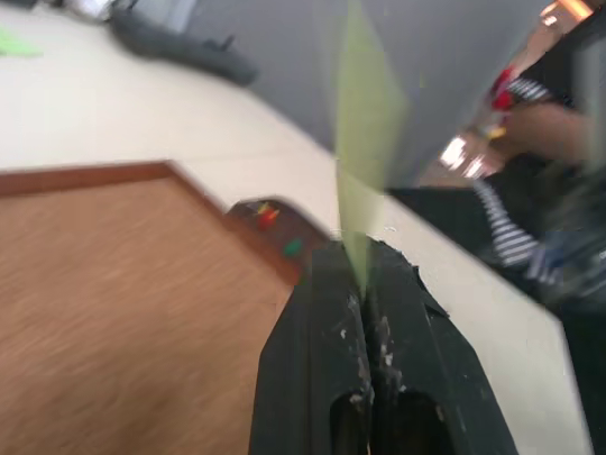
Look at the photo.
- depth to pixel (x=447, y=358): 6.3 centimetres
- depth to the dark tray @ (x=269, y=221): 32.1 centimetres
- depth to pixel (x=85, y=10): 54.6 centimetres
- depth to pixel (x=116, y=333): 17.9 centimetres
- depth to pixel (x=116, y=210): 24.4 centimetres
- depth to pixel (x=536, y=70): 80.7 centimetres
